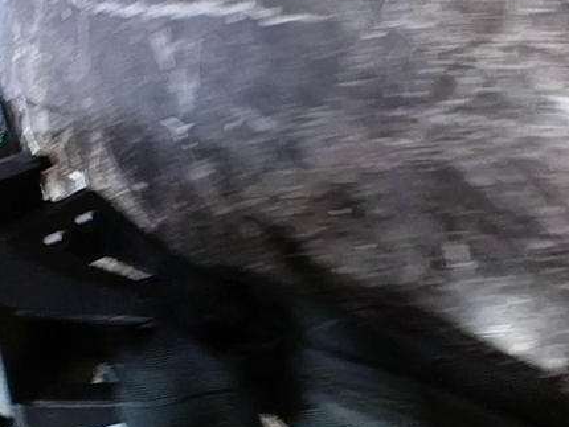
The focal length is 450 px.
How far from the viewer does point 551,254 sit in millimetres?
79

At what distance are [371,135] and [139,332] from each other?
0.083 metres

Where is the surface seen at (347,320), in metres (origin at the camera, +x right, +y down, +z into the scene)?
(0.017, 0.030, 0.122)

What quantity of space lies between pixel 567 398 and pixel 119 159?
0.215 metres

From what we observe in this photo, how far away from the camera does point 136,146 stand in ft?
0.668

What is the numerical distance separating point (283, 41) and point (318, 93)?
0.021 m

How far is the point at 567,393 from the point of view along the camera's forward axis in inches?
3.05

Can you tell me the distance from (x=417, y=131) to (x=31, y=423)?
0.150 meters

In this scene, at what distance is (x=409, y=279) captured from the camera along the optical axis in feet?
0.346

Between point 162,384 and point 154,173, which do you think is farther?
point 154,173

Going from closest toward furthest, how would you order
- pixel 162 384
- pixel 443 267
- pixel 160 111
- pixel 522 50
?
pixel 522 50
pixel 443 267
pixel 162 384
pixel 160 111

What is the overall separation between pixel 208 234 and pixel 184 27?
0.080m

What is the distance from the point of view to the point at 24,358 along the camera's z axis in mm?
125

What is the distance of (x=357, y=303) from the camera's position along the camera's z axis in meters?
0.119

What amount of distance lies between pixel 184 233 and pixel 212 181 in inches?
1.26

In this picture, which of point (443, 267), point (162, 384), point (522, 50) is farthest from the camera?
point (162, 384)

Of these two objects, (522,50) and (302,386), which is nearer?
(522,50)

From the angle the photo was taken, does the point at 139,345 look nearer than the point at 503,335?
No

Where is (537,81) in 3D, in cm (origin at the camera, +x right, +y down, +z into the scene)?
(4.9, -2.6, 7.6)

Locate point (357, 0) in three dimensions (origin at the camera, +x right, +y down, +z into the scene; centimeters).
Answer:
(1.8, -5.3, 10.4)

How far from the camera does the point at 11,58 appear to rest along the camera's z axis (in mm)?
443

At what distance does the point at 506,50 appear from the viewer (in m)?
0.080

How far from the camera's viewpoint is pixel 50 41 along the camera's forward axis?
0.303 meters
